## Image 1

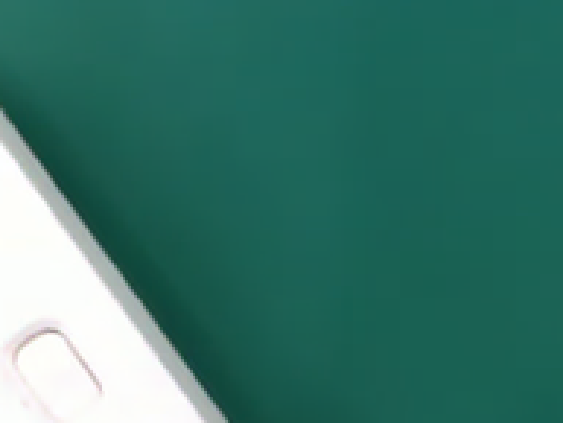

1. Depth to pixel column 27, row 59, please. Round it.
Roughly 12 inches from the viewpoint.
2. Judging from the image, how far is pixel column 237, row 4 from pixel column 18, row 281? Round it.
Just about 3 inches.
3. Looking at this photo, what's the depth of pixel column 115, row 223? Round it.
Its depth is about 12 inches.
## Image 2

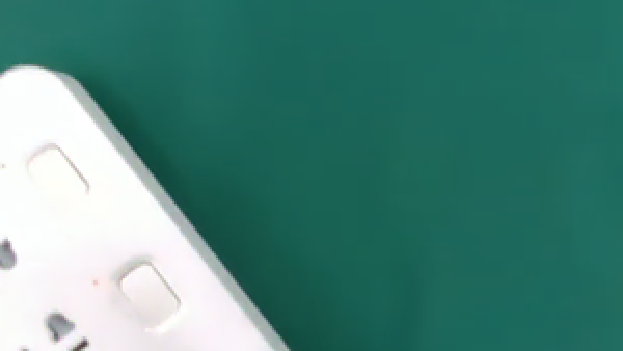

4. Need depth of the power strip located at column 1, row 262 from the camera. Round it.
Maybe 11 inches.
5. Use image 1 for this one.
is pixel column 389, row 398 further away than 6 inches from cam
Yes.
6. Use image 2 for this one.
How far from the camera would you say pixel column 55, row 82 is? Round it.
It's about 11 inches away.
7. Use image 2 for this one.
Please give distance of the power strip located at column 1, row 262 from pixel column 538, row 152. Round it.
I'd say 7 inches.
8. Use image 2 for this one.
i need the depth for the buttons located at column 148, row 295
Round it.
Roughly 11 inches from the viewpoint.
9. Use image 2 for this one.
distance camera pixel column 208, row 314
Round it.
It's about 11 inches away.
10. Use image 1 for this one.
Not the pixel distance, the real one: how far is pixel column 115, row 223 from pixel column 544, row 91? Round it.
Roughly 4 inches.
